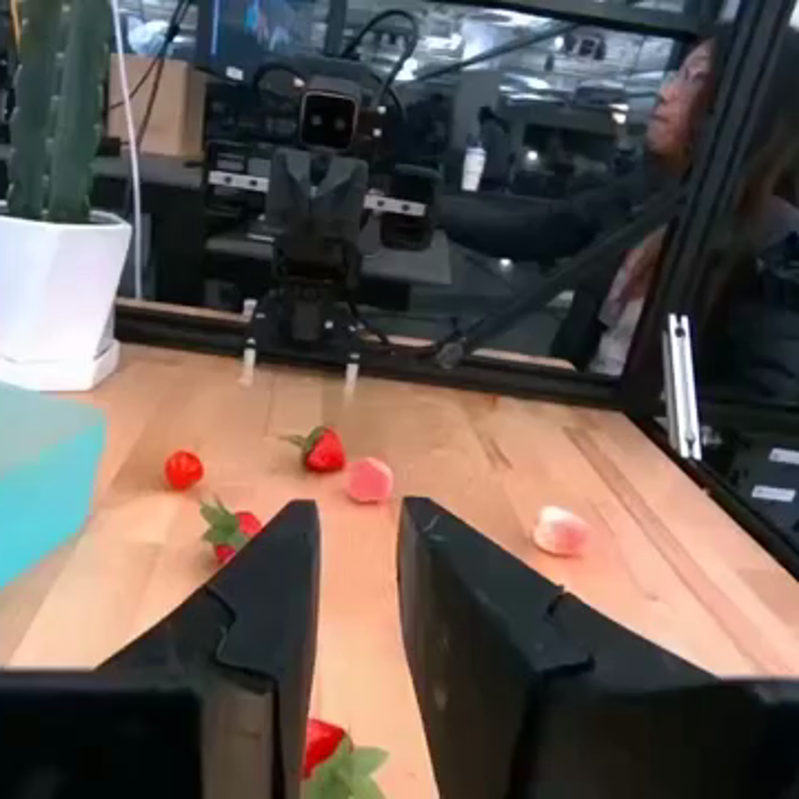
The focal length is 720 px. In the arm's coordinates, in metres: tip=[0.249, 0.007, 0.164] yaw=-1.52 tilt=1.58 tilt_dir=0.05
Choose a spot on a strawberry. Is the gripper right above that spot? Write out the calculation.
Strawberry: at (320, 444)
Going straight down, the gripper lands: below the picture
Error right in the picture ≈ 0.028 m
Error up in the picture ≈ 0.397 m
Picture right, in the arm's axes = (cos(yaw), sin(yaw)) = (cos(-1.52), sin(-1.52)) = (0.051, -0.999)
Picture up, in the arm's axes = (-sin(yaw), cos(yaw)) = (0.999, 0.051)
Move = error right × picture right + error up × picture up = 0.028 × (0.051, -0.999) + 0.397 × (0.999, 0.051) = (0.398, -0.008) m
Goal = tip + move = (0.249, 0.007) + (0.398, -0.008) = (0.647, -0.001) m
Length of the move = √(0.398² + (-0.008)²) = 0.398 m
Lined up (within 0.02 m)? 0.398 ≥ 0.02, so no
